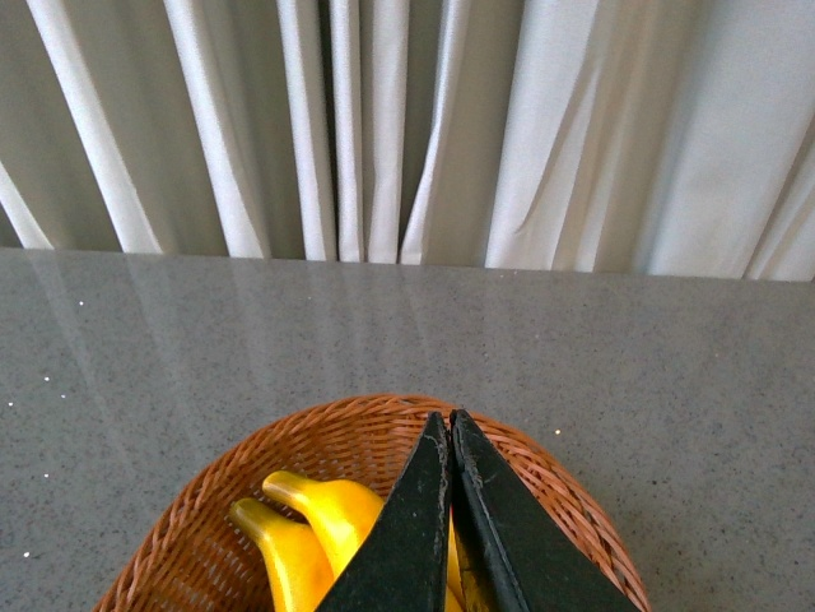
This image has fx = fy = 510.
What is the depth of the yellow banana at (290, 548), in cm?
25.0
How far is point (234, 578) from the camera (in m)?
0.28
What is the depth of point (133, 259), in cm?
60.6
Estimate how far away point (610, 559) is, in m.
0.24
